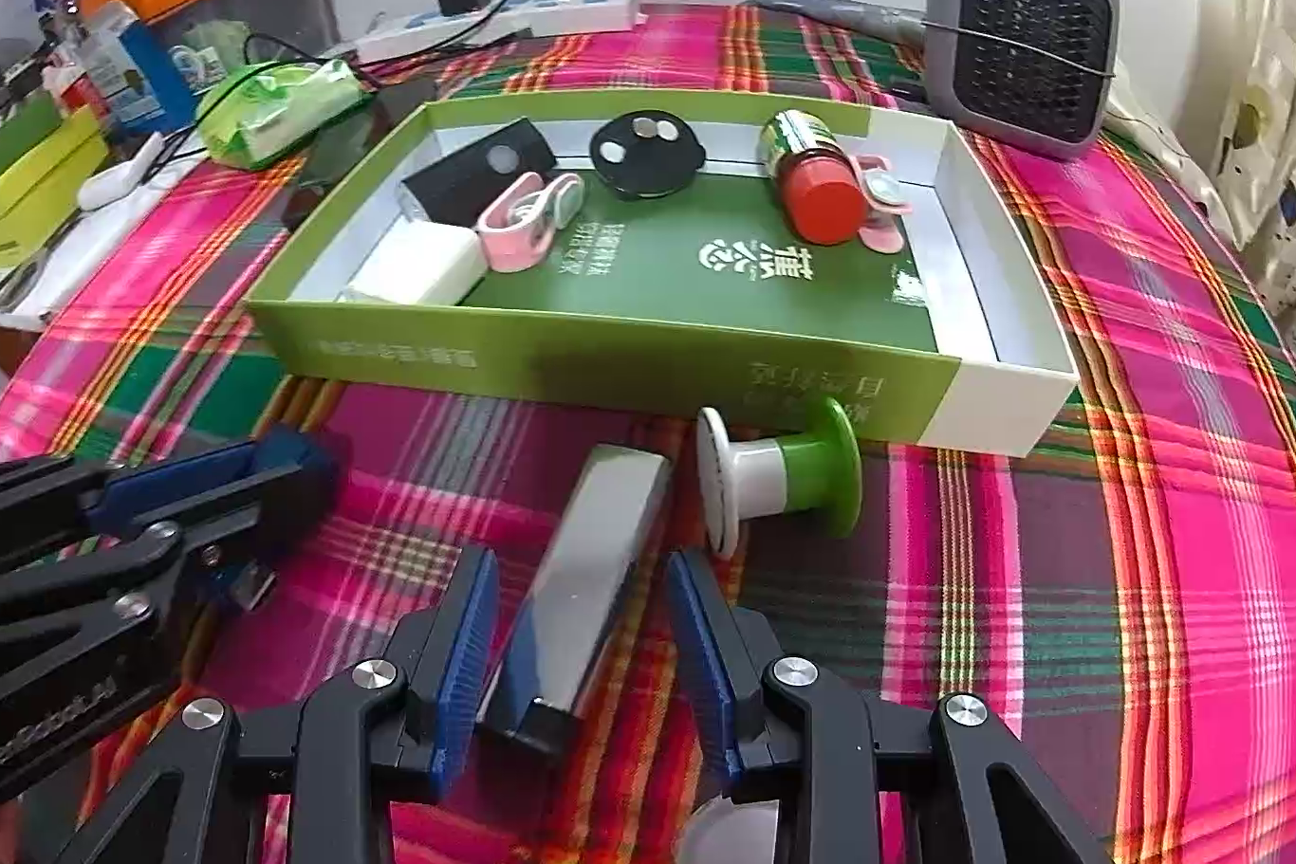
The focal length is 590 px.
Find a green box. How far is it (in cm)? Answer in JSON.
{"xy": [985, 380], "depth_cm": 11.2}
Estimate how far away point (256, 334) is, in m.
0.206
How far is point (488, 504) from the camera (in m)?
0.147
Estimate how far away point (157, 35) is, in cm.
39.1
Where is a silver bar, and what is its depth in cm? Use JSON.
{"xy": [542, 684], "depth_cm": 10.9}
